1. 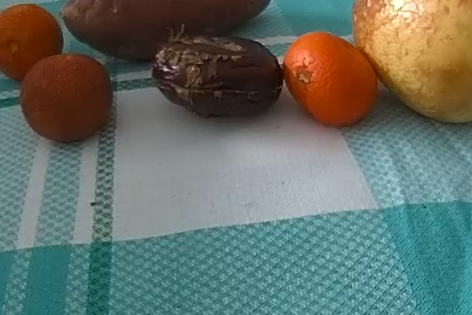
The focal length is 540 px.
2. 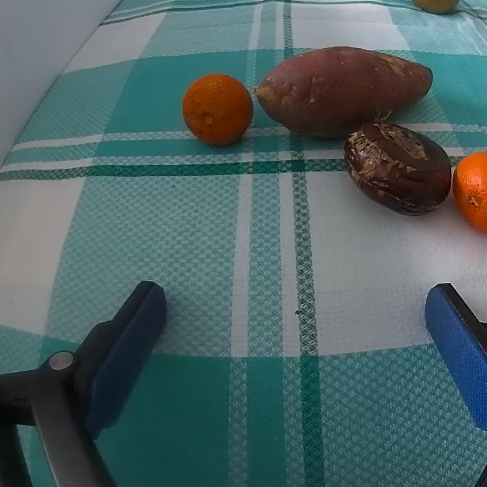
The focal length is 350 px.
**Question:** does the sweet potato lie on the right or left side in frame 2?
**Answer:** right

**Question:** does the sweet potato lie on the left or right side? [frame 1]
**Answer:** left

